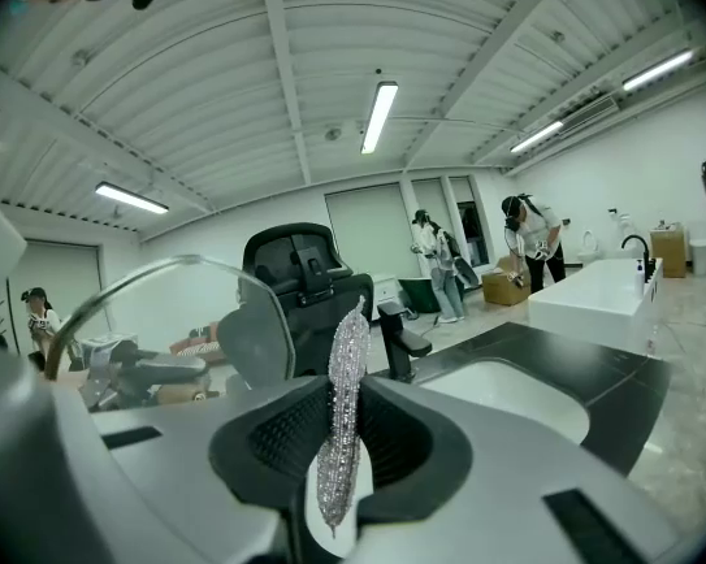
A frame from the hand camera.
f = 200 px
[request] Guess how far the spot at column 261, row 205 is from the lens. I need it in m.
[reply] Somewhere near 3.330 m.
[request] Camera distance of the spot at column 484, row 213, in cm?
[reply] Looks like 375.8 cm.
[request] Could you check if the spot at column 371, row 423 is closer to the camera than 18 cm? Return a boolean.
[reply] true
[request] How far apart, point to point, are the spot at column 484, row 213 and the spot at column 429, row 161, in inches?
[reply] It comes to 65.3 in.
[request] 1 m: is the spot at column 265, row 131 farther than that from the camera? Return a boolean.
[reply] true
